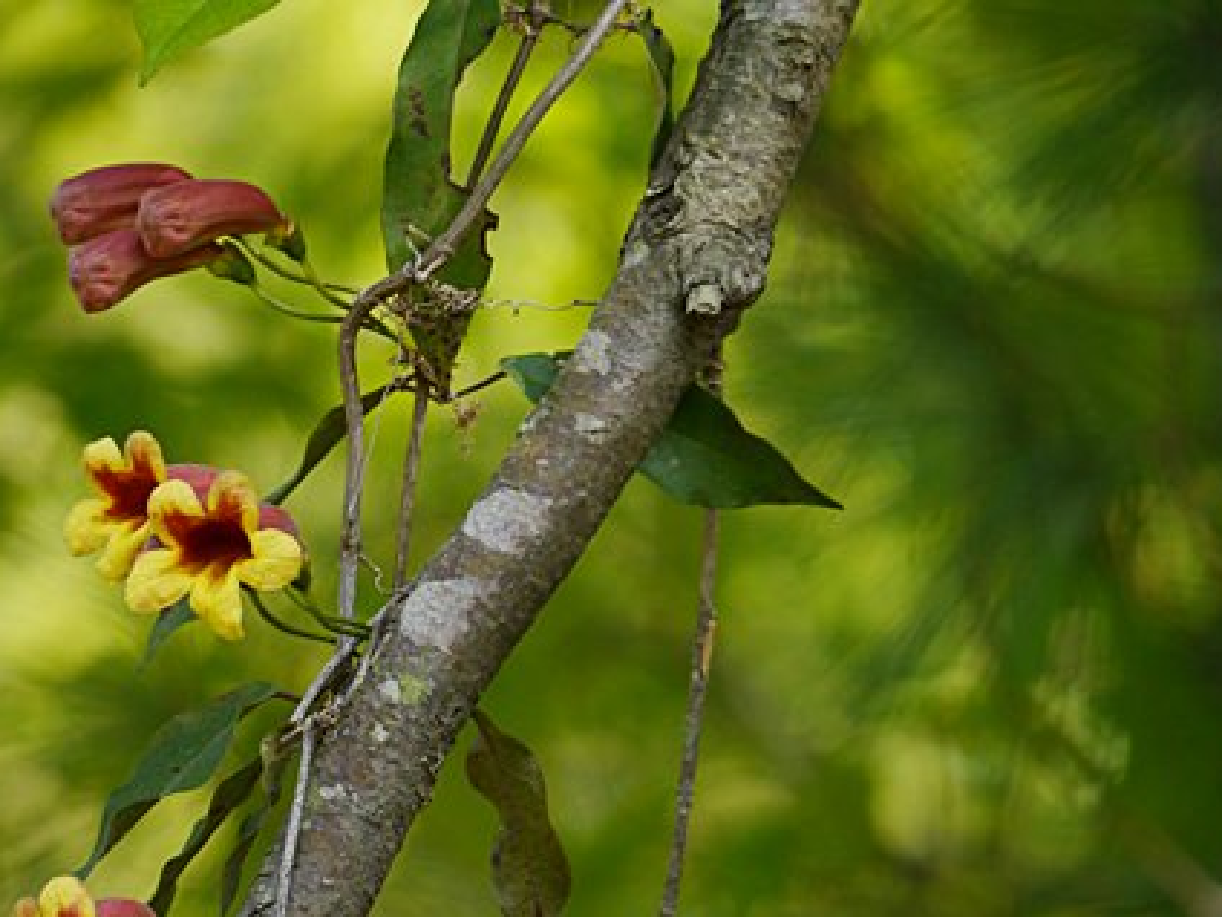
Checking: how far is the thin twig at x=681, y=794 from my camera right now?
=> approximately 82.2 cm
What distance is there between the thin twig at x=681, y=794 and the maroon flower bud at x=122, y=266?
=> approximately 18.3 cm
Depth estimate for the pair of green leaves at x=696, y=448, please.
=> approximately 79.8 cm
i need the depth for the yellow and red flower at x=211, y=552
=> approximately 78.5 cm
How far apart are the pair of green leaves at x=696, y=448 and the yellow and red flower at x=211, y=552 in real space, point to point?
=> approximately 11.2 cm
What's the distance from my viewpoint to the maroon flower bud at x=122, y=266?
=> approximately 84.7 cm
